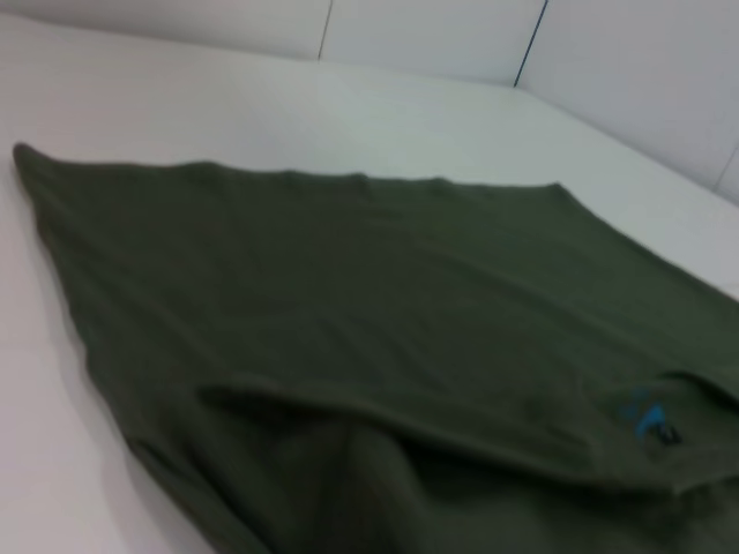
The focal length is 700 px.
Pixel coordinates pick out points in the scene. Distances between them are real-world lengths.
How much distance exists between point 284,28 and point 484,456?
2.321 ft

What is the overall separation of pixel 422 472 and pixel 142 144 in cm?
36.0

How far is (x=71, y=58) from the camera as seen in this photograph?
0.68 m

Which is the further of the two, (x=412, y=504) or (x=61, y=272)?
(x=61, y=272)

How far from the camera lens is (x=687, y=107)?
0.94 meters

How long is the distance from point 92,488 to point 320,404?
0.11 m

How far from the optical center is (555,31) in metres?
1.09

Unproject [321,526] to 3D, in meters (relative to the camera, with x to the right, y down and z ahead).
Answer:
(-0.015, 0.093, 0.269)

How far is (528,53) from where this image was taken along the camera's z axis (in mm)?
1128

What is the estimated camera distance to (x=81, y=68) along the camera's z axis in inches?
25.99

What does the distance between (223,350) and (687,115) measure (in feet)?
2.67

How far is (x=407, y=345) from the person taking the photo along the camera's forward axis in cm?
39.5

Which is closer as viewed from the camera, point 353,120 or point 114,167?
point 114,167

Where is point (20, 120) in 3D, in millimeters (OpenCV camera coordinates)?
(-251, -119, 522)

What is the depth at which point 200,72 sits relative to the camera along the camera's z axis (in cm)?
75.2

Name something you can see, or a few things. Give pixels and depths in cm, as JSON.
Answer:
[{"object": "shirt", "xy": [345, 301], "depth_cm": 42.0}, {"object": "blue label", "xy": [648, 419], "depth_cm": 39.0}]

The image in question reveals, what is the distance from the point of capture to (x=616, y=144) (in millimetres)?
993
